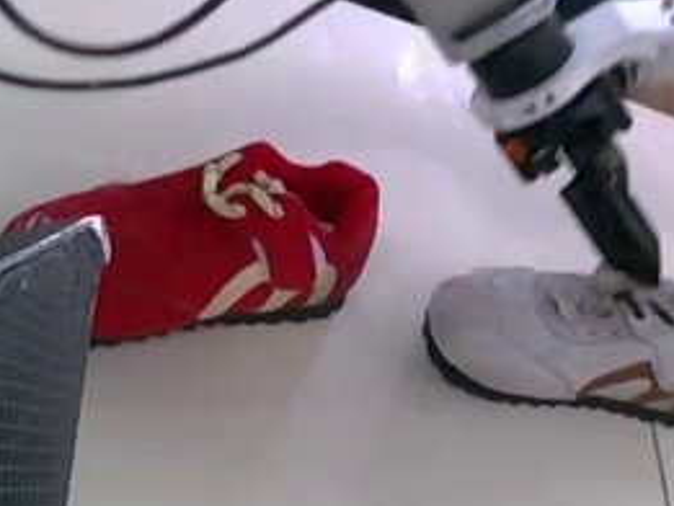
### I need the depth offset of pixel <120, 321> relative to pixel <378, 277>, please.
-9.9 centimeters, approximately.

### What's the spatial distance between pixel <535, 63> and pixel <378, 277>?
I get 13.6 centimeters.

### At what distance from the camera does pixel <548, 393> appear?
I'd estimate 45.9 centimeters.

